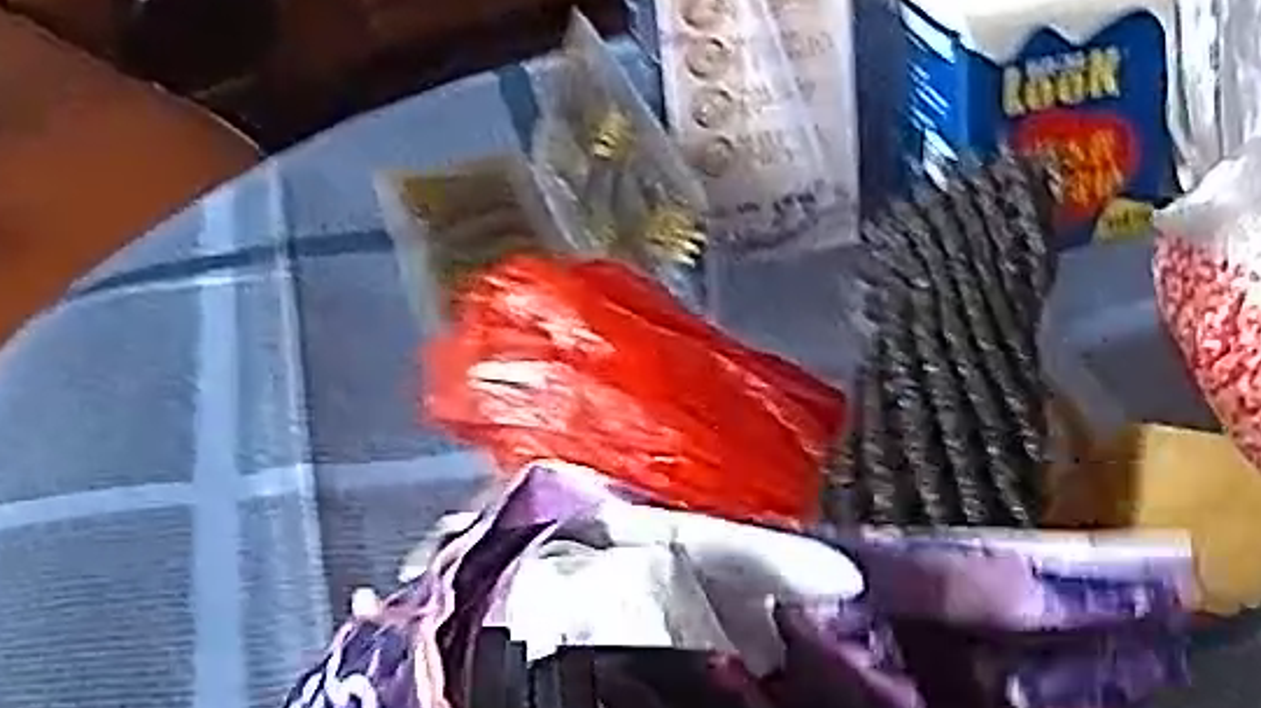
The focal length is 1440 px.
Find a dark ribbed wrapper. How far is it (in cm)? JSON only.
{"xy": [954, 338], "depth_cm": 24.8}
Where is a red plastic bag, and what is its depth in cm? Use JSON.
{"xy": [639, 385], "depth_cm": 25.6}
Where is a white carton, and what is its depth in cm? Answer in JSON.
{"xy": [744, 1], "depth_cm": 36.4}
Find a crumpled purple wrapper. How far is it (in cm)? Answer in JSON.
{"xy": [872, 676], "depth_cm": 11.8}
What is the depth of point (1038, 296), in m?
0.262
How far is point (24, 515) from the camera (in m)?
0.326
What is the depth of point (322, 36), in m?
1.960
